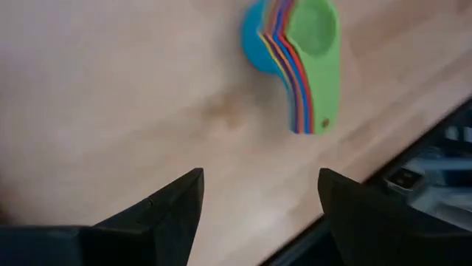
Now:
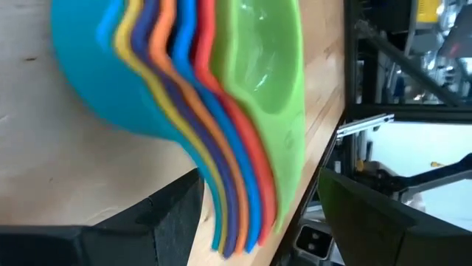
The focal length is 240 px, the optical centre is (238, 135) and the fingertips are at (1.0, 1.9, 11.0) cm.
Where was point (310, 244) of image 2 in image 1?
[399, 179]
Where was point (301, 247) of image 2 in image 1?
[390, 180]
